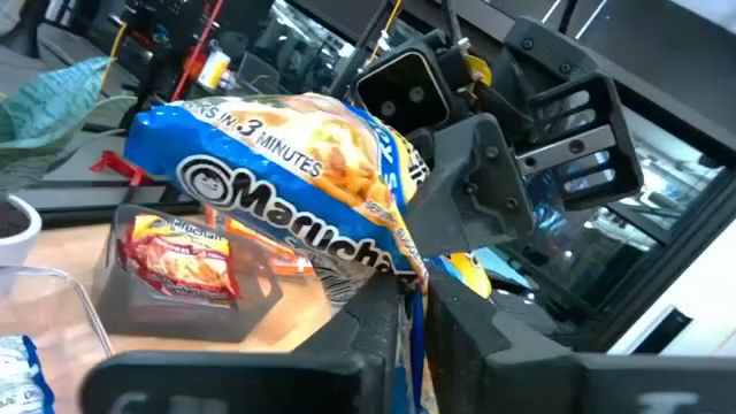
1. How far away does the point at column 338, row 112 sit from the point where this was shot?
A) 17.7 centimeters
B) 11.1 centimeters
B)
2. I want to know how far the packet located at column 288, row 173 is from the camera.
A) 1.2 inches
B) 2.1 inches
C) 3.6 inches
C)
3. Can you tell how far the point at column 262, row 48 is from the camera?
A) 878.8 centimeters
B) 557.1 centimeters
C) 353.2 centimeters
C)
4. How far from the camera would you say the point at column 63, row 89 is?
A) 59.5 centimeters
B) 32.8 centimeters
B)
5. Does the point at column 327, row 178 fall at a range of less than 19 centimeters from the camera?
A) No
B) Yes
B)
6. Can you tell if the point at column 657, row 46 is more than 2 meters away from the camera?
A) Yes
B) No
A)
